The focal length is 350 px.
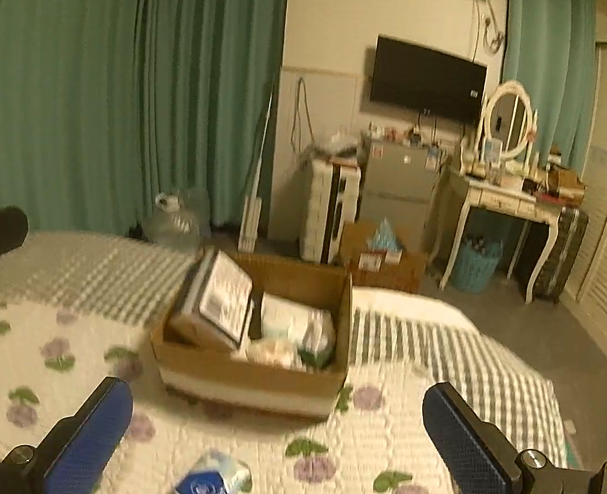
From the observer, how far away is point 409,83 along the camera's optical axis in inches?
75.57

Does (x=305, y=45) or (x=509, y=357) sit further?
(x=305, y=45)

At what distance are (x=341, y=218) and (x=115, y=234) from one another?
137.7 centimetres

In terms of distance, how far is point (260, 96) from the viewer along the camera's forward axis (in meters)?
2.118

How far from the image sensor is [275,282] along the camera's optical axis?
0.518m

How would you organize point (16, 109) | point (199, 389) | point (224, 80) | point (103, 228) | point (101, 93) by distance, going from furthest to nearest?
point (224, 80) → point (103, 228) → point (101, 93) → point (16, 109) → point (199, 389)

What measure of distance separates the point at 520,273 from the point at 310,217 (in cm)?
162.8

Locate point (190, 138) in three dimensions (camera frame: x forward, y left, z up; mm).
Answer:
(2205, 747, 749)

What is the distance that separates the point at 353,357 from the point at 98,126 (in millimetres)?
1809

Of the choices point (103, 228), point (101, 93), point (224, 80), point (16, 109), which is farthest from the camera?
point (224, 80)

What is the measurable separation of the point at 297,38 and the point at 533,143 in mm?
1708

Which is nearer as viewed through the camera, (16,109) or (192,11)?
(16,109)

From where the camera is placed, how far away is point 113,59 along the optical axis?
5.194 feet

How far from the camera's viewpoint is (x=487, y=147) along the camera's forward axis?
6.530 ft

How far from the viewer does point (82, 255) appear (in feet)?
2.024

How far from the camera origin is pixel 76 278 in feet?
1.815

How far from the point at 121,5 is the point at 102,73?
0.492 metres

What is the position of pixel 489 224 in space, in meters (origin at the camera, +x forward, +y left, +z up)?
(2.193, -1.295, 0.178)

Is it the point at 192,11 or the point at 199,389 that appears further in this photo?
the point at 192,11

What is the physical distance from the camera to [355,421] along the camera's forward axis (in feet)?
1.339

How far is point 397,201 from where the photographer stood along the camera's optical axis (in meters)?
1.914

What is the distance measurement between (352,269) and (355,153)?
0.644 meters

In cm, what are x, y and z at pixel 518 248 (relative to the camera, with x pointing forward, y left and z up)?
(224.3, -159.9, 2.4)
